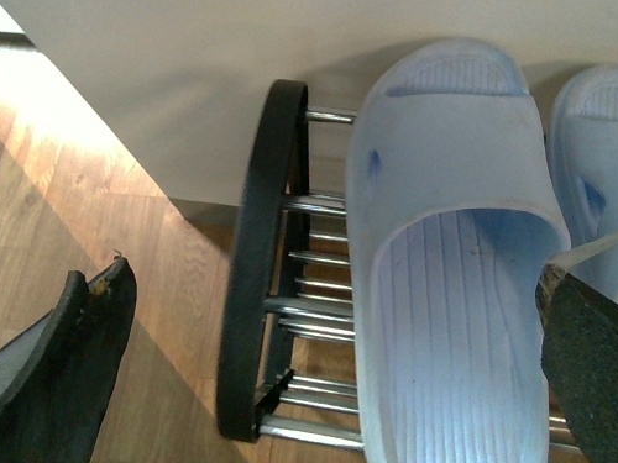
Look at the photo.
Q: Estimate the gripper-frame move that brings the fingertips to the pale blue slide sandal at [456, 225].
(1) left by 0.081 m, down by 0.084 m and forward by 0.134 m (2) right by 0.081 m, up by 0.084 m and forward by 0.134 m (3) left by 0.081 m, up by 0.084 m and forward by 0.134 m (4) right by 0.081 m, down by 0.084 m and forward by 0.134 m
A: 4
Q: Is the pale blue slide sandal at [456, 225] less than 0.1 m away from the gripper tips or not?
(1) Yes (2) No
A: 2
